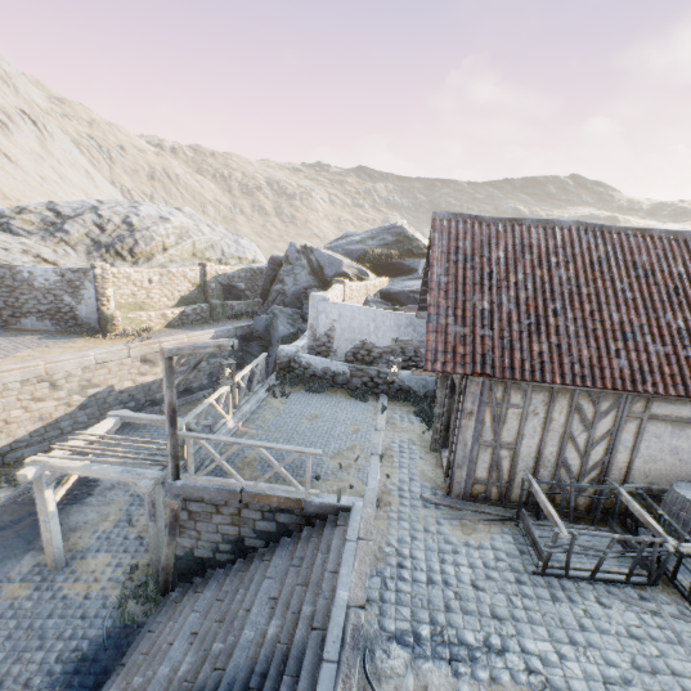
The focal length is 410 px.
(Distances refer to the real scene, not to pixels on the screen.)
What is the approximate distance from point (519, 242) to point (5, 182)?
61.3 m

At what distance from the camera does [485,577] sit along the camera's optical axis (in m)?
6.70

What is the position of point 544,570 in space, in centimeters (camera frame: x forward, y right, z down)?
(666, 338, 382)

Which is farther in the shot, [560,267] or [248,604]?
[560,267]

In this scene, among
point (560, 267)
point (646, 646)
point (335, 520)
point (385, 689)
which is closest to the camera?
point (385, 689)

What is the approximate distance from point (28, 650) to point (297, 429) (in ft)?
23.6

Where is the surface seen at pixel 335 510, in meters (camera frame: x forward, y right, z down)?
(8.47, -0.20, 3.45)

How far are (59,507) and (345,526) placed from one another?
10.1 metres

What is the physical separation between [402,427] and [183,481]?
6.12 m

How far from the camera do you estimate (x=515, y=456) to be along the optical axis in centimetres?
822

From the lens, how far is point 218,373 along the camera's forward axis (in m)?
22.5

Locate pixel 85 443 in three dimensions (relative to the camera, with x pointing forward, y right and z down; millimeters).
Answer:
(11081, -6842, 2610)

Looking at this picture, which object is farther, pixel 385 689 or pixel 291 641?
pixel 291 641

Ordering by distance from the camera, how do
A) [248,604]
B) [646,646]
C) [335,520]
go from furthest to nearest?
[335,520] → [248,604] → [646,646]

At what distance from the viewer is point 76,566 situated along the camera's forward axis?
10.6m

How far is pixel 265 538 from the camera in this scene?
9.01 m

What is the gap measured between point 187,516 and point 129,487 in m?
6.23

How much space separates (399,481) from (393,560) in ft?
8.12

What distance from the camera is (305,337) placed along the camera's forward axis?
1844 centimetres

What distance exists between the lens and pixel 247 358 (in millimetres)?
23233

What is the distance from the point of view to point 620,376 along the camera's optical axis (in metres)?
7.63

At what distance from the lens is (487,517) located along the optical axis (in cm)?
815

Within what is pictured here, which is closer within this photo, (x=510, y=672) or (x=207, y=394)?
(x=510, y=672)
